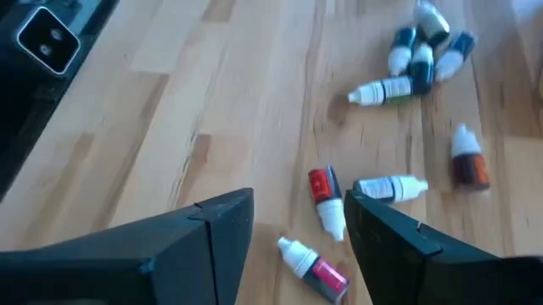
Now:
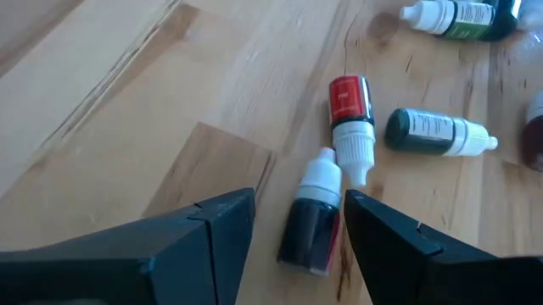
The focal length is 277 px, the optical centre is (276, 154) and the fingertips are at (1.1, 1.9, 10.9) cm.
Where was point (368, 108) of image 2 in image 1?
[335, 189]
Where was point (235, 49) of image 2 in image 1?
[241, 159]
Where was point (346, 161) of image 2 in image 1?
[329, 227]
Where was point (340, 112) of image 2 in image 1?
[318, 195]
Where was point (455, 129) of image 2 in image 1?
[393, 186]
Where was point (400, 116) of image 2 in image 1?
[357, 187]
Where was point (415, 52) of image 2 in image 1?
[365, 121]
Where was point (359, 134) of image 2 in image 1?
[332, 209]
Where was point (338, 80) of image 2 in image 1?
[313, 172]
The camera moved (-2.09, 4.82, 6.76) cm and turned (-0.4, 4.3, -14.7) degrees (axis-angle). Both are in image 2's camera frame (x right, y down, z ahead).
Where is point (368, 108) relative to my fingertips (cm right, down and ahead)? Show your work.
Same point in image 1: (335, 189)
Lens distortion: small
Without the rotation = (335, 189) rotated by (0.4, -4.3, 14.7) degrees = (303, 198)
Parallax in y = 198 - 108 = 90 px
Pixels from centre = 198 - 154 = 44 px
Depth = (focal length · move down - pixels from centre · move ahead) / parallax = (277 · 4.82 - 44 · 6.76) / 90 = (1335.14 - 297.44) / 90 = 1037.7 / 90 = 11.5 cm
Right of the camera = (x - centre x) · depth / focal length = (368 - 276) · 11.5 / 277 = 3.8 cm
Down from the camera = (y - centre y) · depth / focal length = (108 - 154) · 11.5 / 277 = -1.9 cm
From the fingertips = (right, down, depth) - fingertips = (3.8, -1.9, 11.5) - (1.1, 1.9, 10.9) = (2.7, -3.8, 0.6) cm
Between the fingers? no
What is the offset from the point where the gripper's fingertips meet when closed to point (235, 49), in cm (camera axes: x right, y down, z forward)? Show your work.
Same point in image 1: (241, 159)
Lens distortion: small
Without the rotation = (241, 159) rotated by (0.4, -4.3, 14.7) degrees = (220, 145)
Parallax in y = 145 - 49 = 96 px
Pixels from centre = 145 - 154 = -9 px
Depth = (focal length · move down - pixels from centre · move ahead) / parallax = (277 · 4.82 - (-9) · 6.76) / 96 = (1335.14 - (-60.84)) / 96 = 1395.98 / 96 = 14.5 cm
Right of the camera = (x - centre x) · depth / focal length = (235 - 276) · 14.5 / 277 = -2.1 cm
Down from the camera = (y - centre y) · depth / focal length = (49 - 154) · 14.5 / 277 = -5.5 cm
From the fingertips = (right, down, depth) - fingertips = (-2.1, -5.5, 14.5) - (1.1, 1.9, 10.9) = (-3.2, -7.4, 3.6) cm
Between the fingers? no
